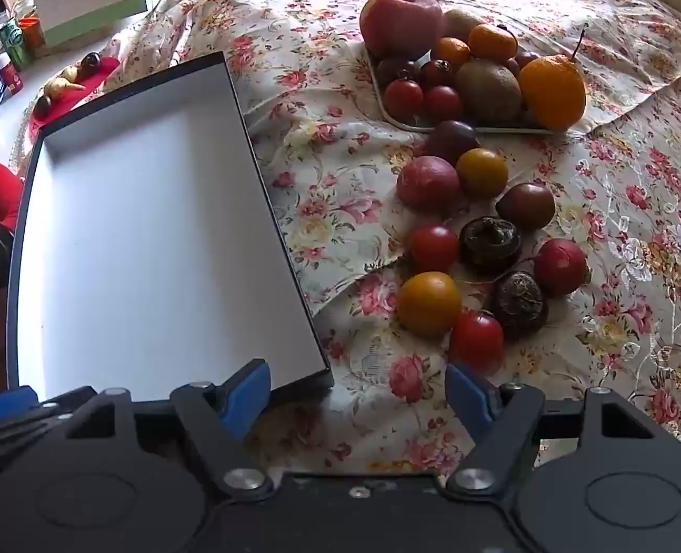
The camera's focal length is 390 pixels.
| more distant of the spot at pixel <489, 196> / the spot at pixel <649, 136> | The spot at pixel <649, 136>. |
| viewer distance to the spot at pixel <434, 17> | 275 mm. |
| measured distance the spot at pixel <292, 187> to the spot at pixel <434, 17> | 193 mm. |
